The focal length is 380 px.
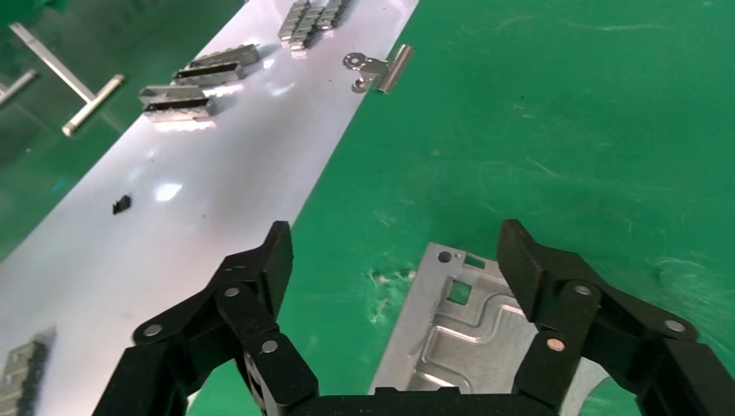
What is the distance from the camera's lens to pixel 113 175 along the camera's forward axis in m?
0.54

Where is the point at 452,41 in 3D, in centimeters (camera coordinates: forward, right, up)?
(38.2, 8.6, 17.5)

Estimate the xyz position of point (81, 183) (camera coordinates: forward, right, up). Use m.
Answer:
(0.551, -0.424, 0.043)

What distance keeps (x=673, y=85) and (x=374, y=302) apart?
0.29m

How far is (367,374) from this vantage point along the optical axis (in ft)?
0.72

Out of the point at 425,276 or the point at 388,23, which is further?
the point at 388,23

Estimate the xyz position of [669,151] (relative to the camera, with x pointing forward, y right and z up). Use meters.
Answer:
(0.261, 0.211, 0.043)

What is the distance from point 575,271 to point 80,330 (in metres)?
0.48

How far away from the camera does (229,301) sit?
0.11 meters

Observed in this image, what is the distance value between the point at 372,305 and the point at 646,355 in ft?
0.53

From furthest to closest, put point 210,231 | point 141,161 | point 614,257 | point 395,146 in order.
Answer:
1. point 141,161
2. point 210,231
3. point 395,146
4. point 614,257

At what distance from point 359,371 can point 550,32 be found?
1.149 feet

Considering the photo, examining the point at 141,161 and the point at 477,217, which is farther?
the point at 141,161

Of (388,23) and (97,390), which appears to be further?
(388,23)

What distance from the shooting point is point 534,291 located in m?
0.13

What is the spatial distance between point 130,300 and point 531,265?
1.404ft

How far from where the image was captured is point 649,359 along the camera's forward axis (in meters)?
0.10

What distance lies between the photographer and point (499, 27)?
1.246 ft

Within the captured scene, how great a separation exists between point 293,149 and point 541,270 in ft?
1.37

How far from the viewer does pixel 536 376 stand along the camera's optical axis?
80 millimetres

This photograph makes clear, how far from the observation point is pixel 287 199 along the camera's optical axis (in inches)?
17.53

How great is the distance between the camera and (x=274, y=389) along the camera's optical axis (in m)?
0.08

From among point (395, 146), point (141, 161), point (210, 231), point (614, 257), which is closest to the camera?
point (614, 257)
